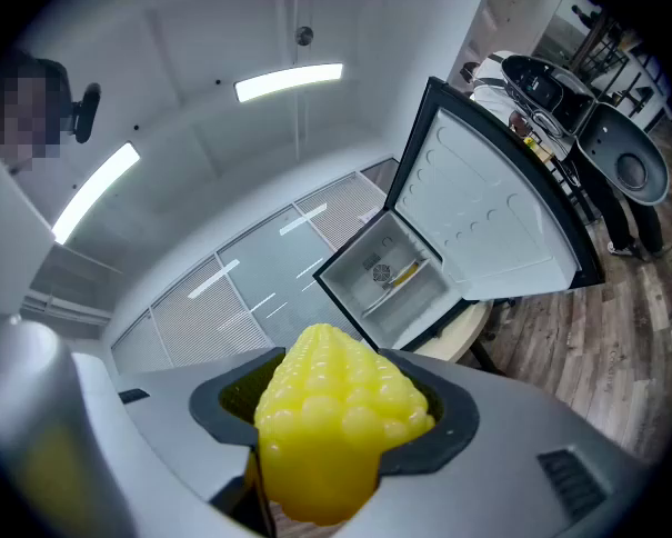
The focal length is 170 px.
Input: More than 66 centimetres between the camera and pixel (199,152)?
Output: yes
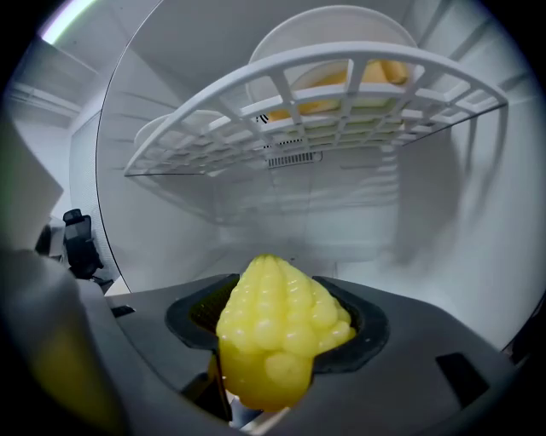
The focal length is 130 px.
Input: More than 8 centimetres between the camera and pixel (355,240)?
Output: yes
